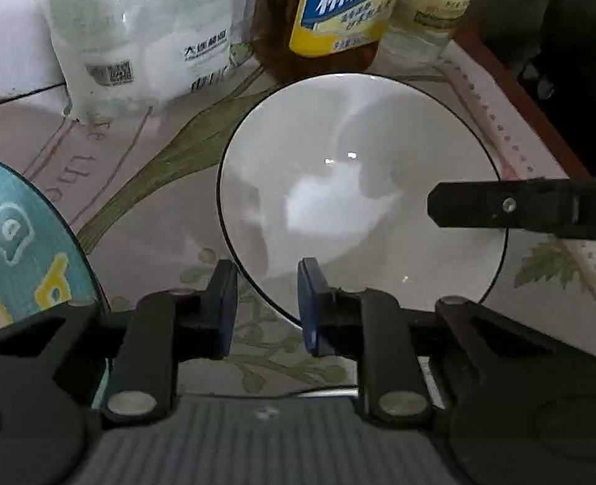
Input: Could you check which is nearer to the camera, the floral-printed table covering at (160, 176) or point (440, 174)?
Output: Should be point (440, 174).
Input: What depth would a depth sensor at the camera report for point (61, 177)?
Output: It's roughly 0.222 metres from the lens.
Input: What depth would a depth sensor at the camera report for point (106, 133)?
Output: It's roughly 0.237 metres from the lens.
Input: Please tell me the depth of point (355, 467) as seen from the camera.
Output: 0.055 metres, roughly.
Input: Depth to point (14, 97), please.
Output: Close to 0.241 metres.
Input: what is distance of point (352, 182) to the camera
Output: It's about 0.206 metres away.
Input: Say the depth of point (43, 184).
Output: Around 0.218 metres.
